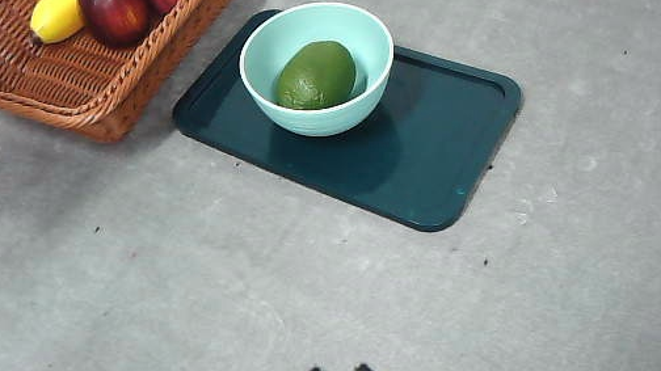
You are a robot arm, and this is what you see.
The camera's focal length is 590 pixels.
What would you say the width of the bowl is (cm)? No need to be exact. Write numbers in words.
Answer:
Twelve centimetres.
Please give distance of the avocado at (315, 75) from the banana at (71, 1). (Unit: cm) No need to be exact. Write numbers in words.
Answer:
Twenty-six centimetres.
Which has more distance from the camera: the banana or the avocado?
Answer:
The banana.
